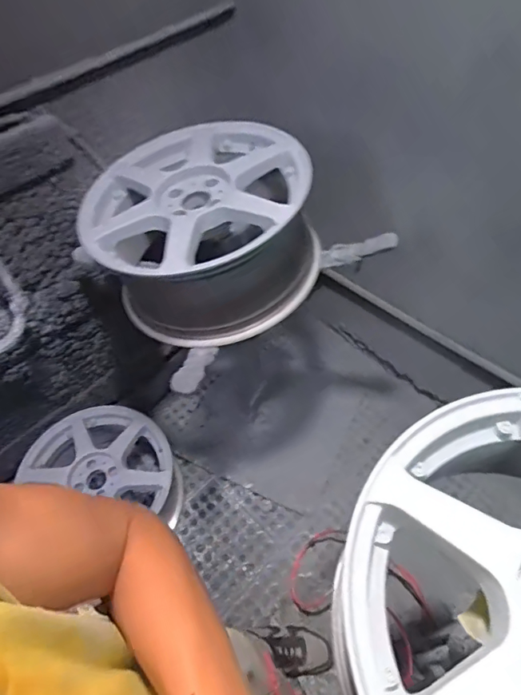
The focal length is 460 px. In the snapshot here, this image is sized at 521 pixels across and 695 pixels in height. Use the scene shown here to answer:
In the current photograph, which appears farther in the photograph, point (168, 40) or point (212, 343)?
point (168, 40)

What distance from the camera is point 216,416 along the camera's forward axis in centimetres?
166.9

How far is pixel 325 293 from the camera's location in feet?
5.67

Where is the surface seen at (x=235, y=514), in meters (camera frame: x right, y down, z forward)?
(-0.080, 0.535, 1.463)

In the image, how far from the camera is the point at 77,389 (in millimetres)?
1508

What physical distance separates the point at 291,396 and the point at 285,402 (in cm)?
3.3

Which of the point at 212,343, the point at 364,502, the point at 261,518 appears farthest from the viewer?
the point at 261,518

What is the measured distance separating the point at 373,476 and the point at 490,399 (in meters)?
0.16

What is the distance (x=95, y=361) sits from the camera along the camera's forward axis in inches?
58.55

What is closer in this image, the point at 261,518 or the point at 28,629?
the point at 28,629

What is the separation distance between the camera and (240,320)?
0.86m

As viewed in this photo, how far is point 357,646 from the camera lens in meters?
0.39

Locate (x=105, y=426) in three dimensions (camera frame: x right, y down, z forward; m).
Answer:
(-0.490, 0.250, 1.451)

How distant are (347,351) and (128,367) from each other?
2.691 ft

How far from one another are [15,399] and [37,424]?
6.09 inches

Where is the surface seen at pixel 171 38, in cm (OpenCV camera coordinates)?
(-22.4, -77.5, 114.9)

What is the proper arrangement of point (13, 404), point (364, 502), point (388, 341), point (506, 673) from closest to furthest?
point (506, 673), point (364, 502), point (13, 404), point (388, 341)

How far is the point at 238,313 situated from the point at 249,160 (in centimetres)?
30.0

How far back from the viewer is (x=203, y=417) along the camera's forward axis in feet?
5.50

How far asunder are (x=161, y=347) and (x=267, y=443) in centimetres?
50.2

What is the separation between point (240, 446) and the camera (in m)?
1.62

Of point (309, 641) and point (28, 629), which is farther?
point (309, 641)

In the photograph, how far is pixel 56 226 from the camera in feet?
3.62
